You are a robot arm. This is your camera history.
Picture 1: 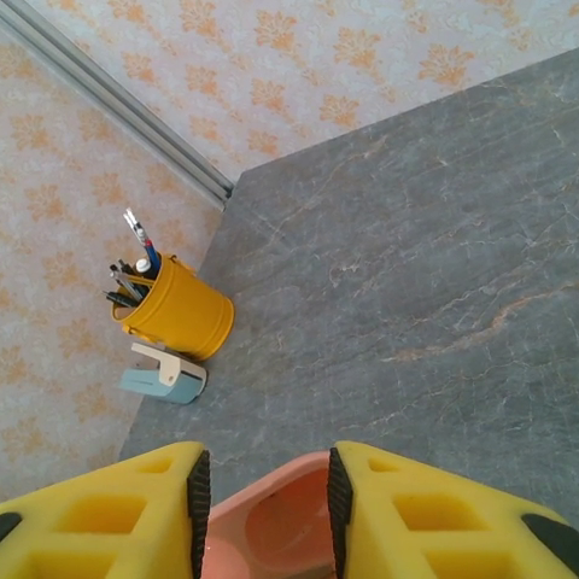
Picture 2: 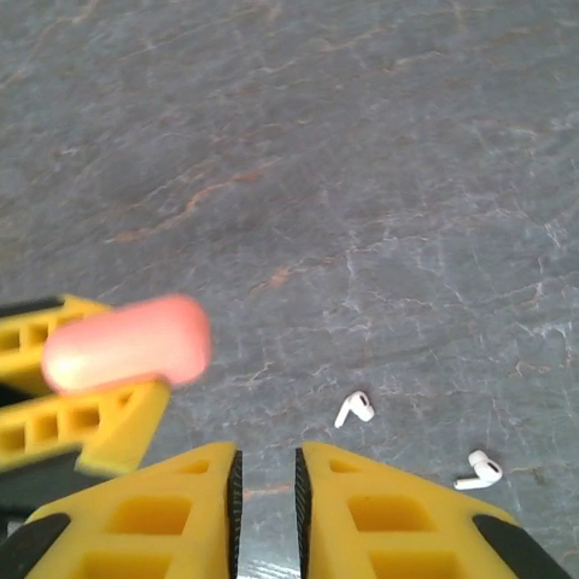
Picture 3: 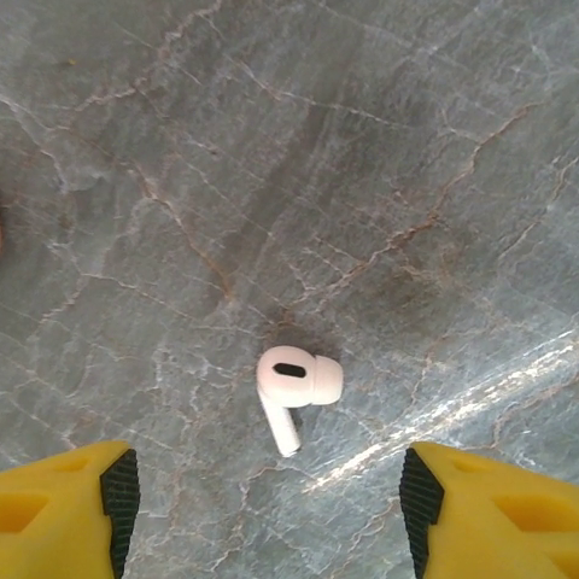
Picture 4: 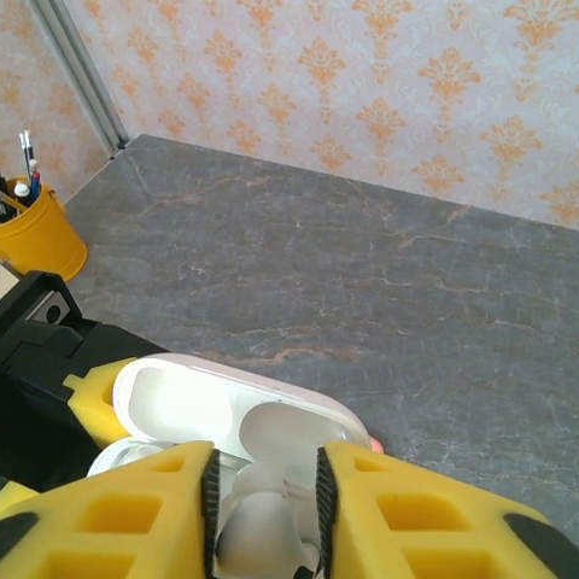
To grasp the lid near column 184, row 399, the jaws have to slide left.
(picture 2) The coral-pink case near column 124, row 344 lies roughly 88 millimeters from the fingertips.
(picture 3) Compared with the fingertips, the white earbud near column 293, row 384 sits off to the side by 6 millimeters to the right.
